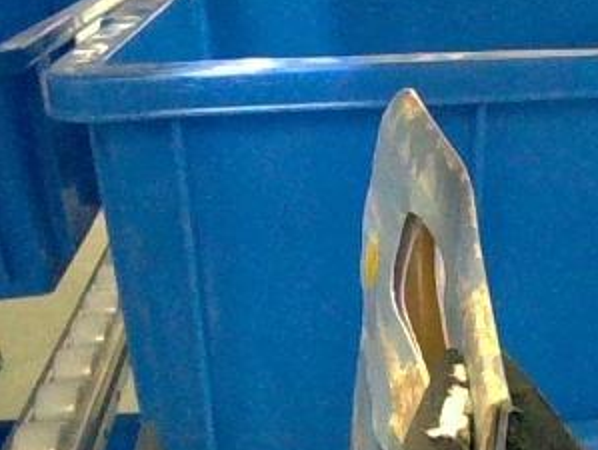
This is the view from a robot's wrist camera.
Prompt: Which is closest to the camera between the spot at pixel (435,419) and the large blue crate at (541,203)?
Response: the spot at pixel (435,419)

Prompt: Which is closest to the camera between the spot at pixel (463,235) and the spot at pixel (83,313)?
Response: the spot at pixel (463,235)

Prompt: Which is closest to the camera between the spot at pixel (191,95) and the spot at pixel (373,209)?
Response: the spot at pixel (373,209)

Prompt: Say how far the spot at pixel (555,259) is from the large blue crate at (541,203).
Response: Somewhere around 25 millimeters.

